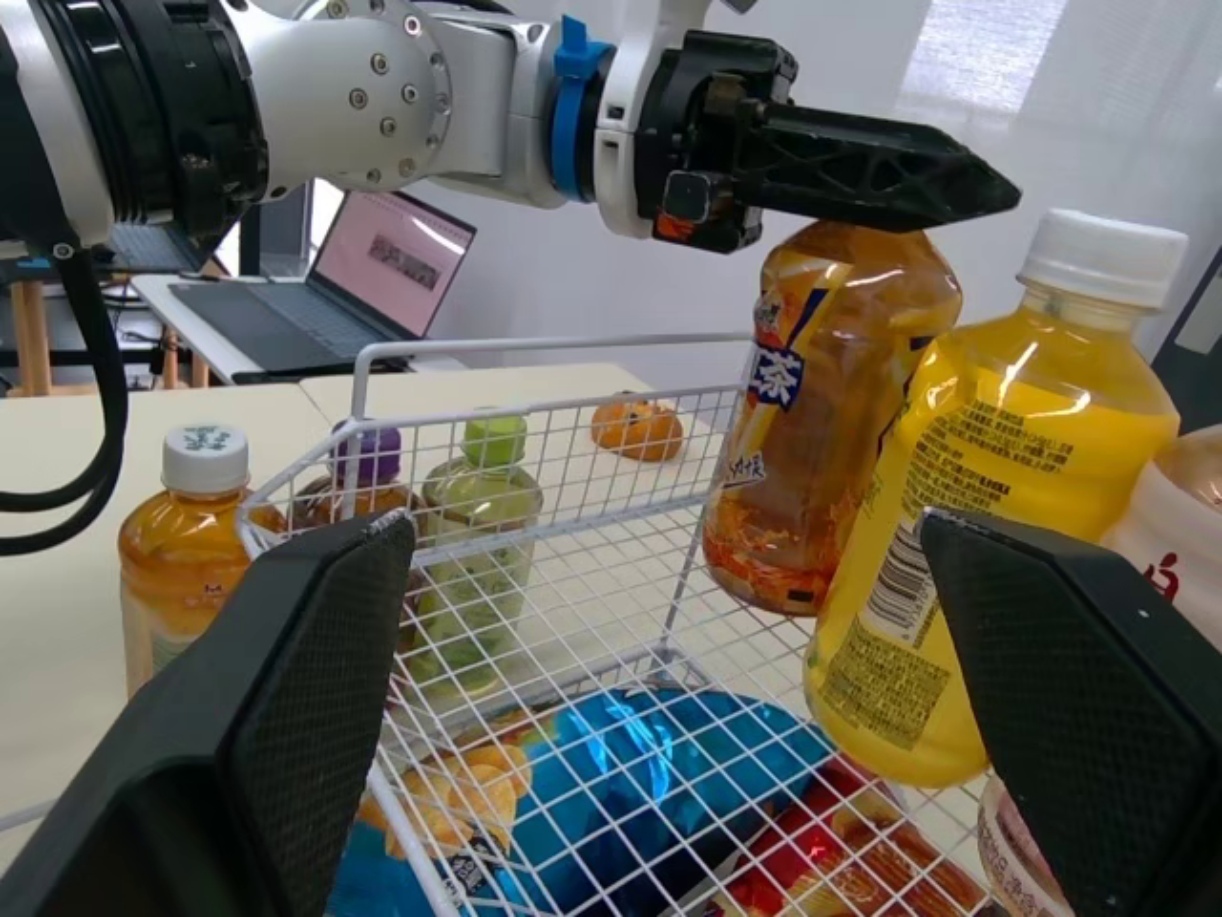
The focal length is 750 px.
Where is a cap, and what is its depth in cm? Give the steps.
Location: (1093, 256)
Endpoints: (1034, 241), (1175, 273)
Size in the image = √((1175 - 1034)² + (273 - 241)²) = 145 px
Physical size ≈ 3.0 cm
Distance = focal length × physical size / size in the image = 750 × 3.0 / 145 = 15.5 cm
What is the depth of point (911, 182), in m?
0.20
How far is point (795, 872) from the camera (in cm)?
26.8
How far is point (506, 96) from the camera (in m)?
0.25
